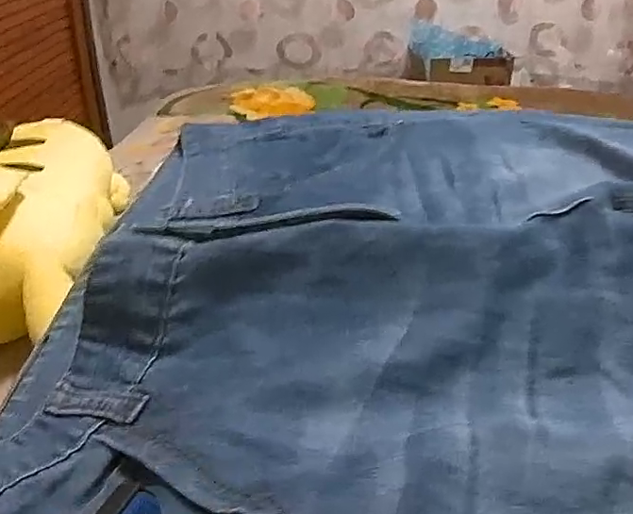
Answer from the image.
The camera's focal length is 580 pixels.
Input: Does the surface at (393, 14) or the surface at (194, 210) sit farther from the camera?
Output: the surface at (393, 14)
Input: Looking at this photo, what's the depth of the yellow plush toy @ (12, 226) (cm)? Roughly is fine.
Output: 56 cm
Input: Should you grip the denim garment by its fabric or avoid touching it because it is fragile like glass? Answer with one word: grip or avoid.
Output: Grip
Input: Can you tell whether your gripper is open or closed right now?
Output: No, not enough of the gripper is in view to tell whether it is open or closed.
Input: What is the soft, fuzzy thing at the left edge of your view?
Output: It looks like a plush toy.
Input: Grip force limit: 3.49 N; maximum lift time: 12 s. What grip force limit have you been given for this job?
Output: The grip force limit is 3.49 N.
